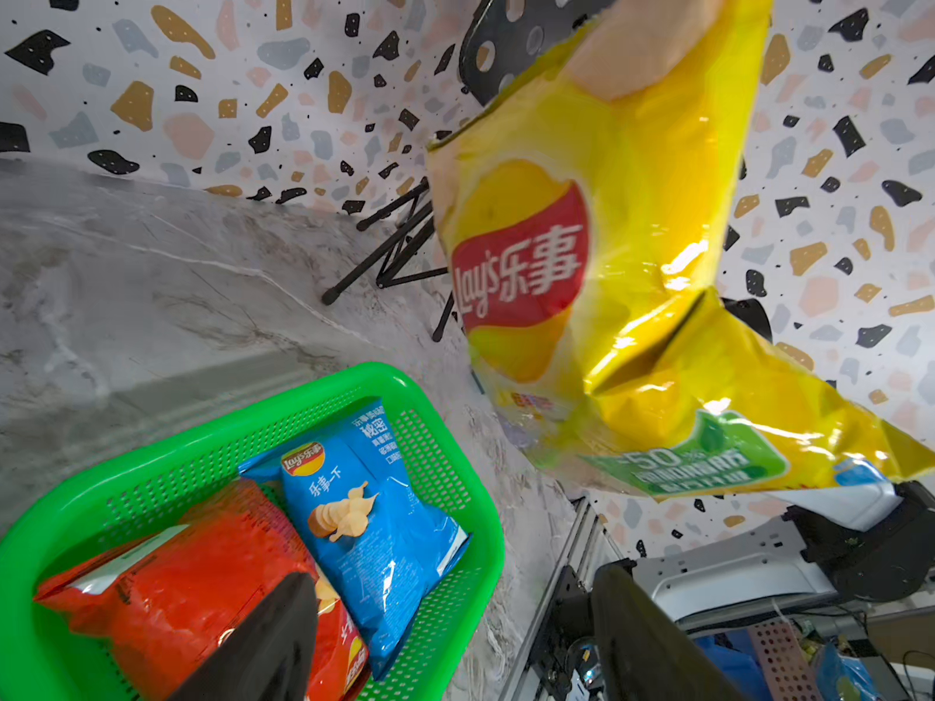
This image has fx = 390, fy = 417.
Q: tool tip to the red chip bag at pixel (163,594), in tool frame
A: Left: 16.8 cm, down: 12.5 cm, forward: 8.4 cm
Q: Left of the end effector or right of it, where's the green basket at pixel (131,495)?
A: Left
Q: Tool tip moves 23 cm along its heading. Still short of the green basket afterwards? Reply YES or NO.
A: NO
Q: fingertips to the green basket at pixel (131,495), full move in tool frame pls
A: Left: 21.0 cm, down: 9.9 cm, forward: 13.0 cm
